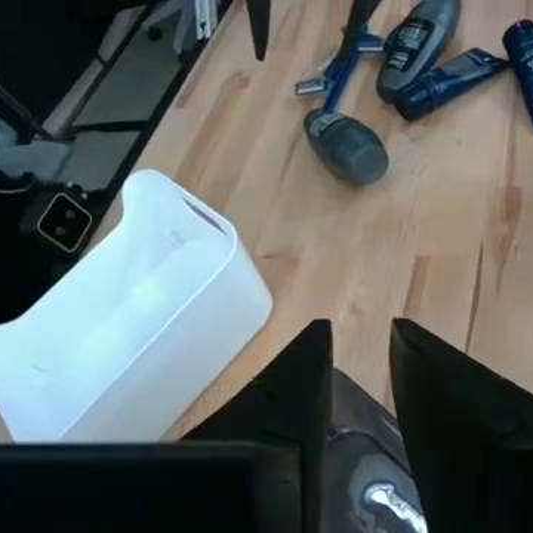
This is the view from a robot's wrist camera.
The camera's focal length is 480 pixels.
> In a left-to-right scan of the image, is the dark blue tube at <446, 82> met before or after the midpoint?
after
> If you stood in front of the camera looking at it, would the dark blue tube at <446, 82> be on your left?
yes
